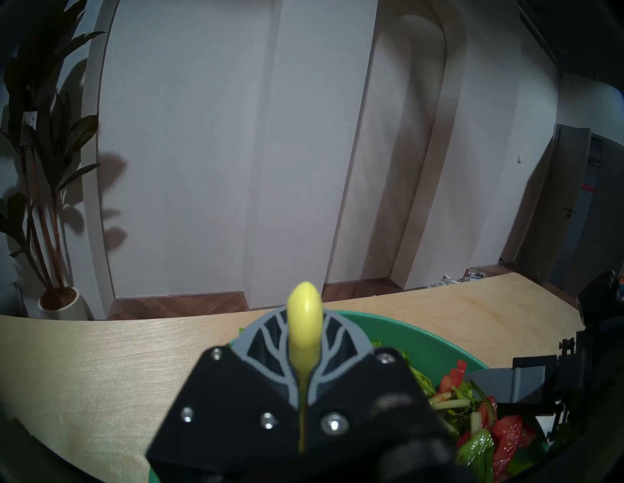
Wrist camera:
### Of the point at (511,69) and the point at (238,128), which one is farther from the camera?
the point at (511,69)

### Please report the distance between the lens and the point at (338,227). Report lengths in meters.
1.70 m

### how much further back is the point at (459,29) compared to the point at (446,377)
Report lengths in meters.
1.13 m

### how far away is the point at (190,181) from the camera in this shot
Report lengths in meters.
1.22 m

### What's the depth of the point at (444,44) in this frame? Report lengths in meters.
1.45 m

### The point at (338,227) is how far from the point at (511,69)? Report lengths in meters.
2.08 m

